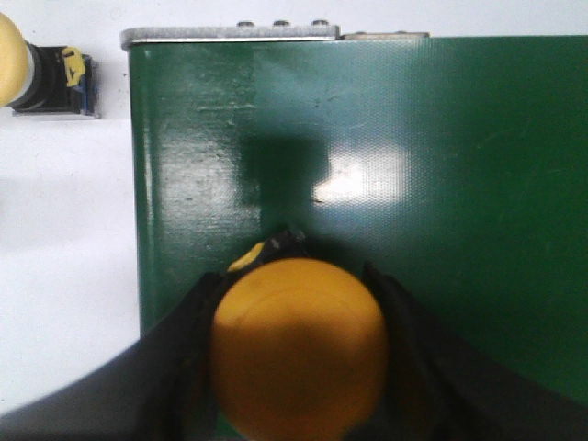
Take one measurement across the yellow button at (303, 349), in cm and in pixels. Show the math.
True size ~ 3.6 cm
Opposite edges: (210, 349), (387, 349)
Size in pixels = 387 - 210 = 177 px
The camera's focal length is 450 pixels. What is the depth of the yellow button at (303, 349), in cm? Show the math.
Distance from the camera = focal length * true size / size in pixels = 450 * 3.6 / 177 = 9.2 cm
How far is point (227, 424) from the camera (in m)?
0.171
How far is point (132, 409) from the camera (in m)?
0.057
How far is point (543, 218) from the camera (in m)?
0.168
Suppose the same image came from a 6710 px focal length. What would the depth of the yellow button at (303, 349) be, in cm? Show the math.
Distance from the camera = focal length * true size / size in pixels = 6710 * 3.6 / 177 = 136.5 cm
